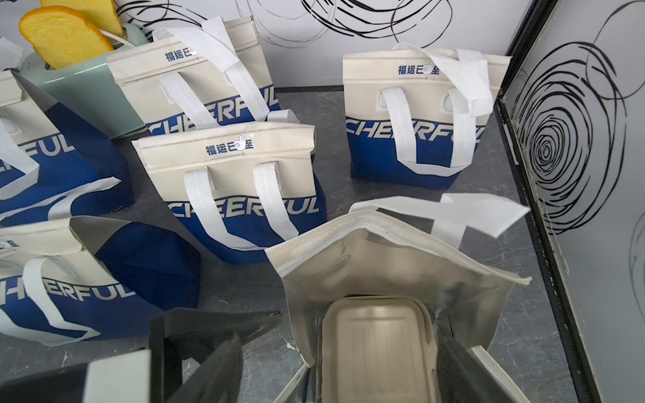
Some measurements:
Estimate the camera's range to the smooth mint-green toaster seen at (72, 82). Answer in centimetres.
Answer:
Approximately 55 cm
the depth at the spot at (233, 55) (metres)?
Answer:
Approximately 0.35 m
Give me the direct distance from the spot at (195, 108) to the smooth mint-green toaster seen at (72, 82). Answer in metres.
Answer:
Approximately 0.35 m
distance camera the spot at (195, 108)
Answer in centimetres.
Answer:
Approximately 39 cm
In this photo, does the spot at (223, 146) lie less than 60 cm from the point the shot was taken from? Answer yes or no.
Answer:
Yes
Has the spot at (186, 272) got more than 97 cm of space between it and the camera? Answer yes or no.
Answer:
No
